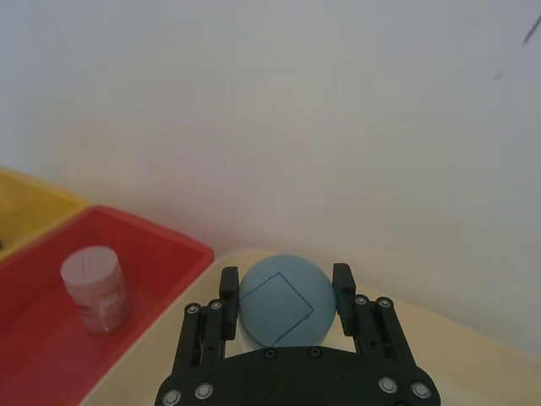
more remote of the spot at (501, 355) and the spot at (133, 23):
The spot at (133, 23).
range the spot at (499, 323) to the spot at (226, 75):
391 millimeters.
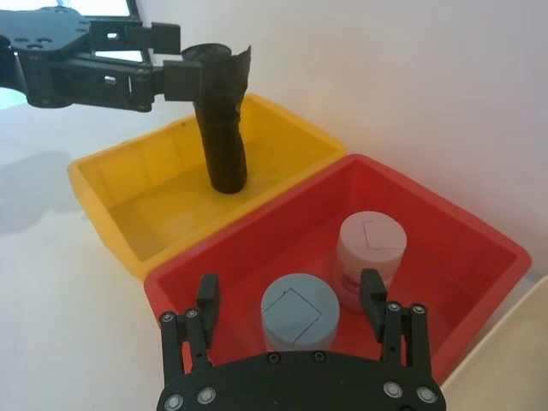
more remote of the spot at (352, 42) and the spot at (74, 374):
The spot at (352, 42).
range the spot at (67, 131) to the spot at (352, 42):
440 millimeters.
